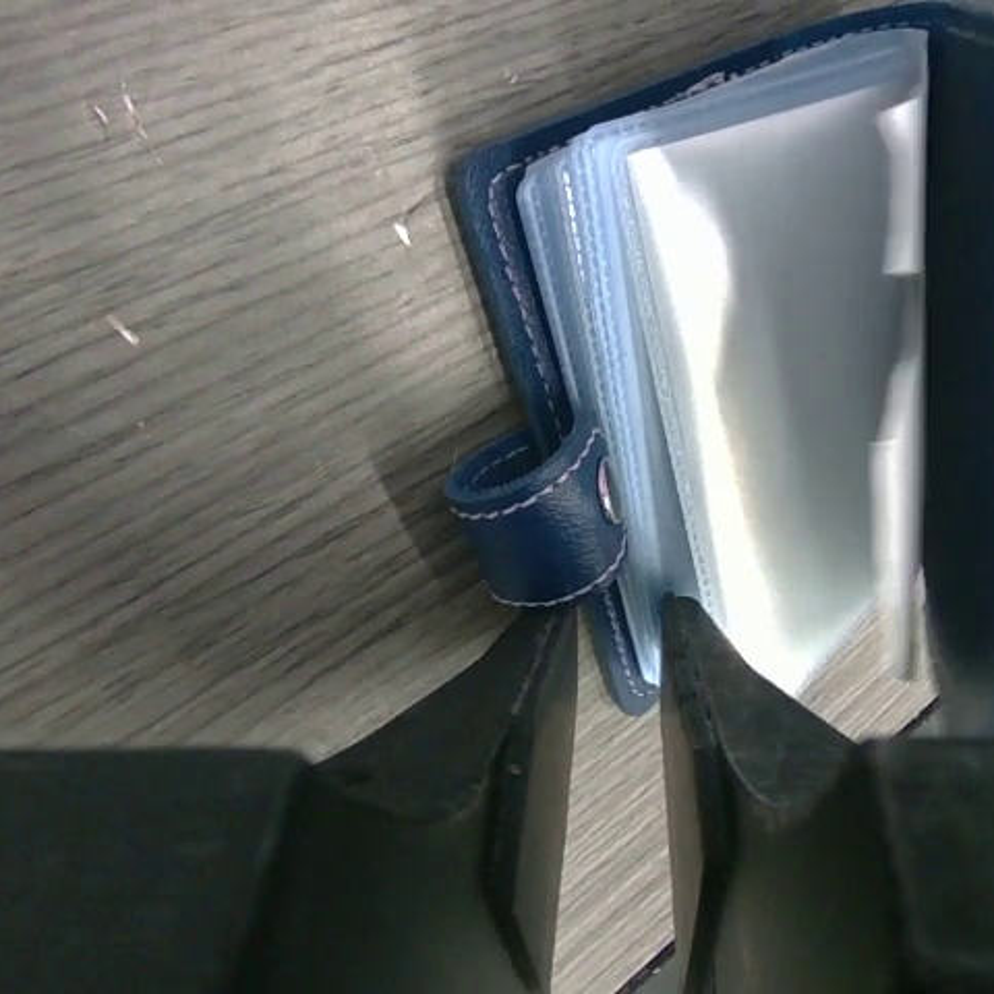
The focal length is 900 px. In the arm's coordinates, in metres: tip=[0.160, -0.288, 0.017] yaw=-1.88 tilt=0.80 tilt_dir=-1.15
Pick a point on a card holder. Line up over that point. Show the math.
Card holder: at (580, 508)
Spot straight below the gripper: (608, 609)
Error right in the image: about -0.011 m
Error up in the image: about 0.024 m
Image right, in the arm's axes = (cos(yaw), sin(yaw)) = (cos(-1.88), sin(-1.88)) = (-0.304, -0.953)
Image up, in the arm's axes = (-sin(yaw), cos(yaw)) = (0.953, -0.304)
Move = error right * image right + error up * image up = -0.011 * (-0.304, -0.953) + 0.024 * (0.953, -0.304) = (0.026, 0.003) m
Target = tip + move = (0.160, -0.288) + (0.026, 0.003) = (0.186, -0.285) m
Length of the move = sqrt(0.026^2 + 0.003^2) = 0.026 m
Lined up before the move (within 0.02 m)? 0.026 >= 0.02, so no
